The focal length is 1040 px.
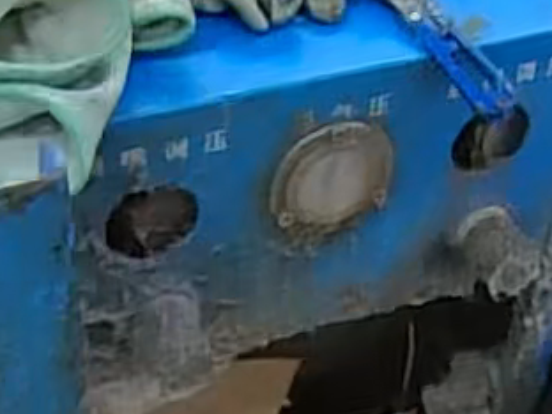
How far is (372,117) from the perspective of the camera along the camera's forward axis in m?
0.442

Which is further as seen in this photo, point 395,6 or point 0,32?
point 395,6

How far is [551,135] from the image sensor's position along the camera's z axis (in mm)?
496

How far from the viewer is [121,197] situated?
1.359 feet

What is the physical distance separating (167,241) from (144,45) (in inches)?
3.35

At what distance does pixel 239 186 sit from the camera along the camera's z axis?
43.6 centimetres

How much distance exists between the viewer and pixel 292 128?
1.403ft

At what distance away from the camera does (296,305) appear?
0.494 metres

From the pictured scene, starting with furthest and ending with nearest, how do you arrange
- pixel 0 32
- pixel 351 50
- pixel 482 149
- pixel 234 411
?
pixel 234 411 → pixel 482 149 → pixel 351 50 → pixel 0 32

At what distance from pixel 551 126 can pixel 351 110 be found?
4.52 inches

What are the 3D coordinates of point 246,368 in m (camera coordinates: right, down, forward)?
(-0.018, 0.098, 0.633)

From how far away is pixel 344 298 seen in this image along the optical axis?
19.85 inches

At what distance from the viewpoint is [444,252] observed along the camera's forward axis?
1.681 feet

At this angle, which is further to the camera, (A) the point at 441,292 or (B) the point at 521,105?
(A) the point at 441,292

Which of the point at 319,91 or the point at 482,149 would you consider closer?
the point at 319,91

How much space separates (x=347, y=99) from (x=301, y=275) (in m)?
0.093

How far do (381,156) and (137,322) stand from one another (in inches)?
5.04

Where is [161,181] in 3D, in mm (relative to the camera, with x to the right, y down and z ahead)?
(-46, -10, 417)

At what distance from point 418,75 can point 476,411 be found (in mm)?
287

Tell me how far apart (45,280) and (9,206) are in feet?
0.056

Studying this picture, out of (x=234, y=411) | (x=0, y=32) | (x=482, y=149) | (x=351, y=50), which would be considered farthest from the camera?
(x=234, y=411)

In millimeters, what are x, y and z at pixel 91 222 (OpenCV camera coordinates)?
(-74, 6, 416)

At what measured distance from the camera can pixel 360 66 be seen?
43.1 centimetres
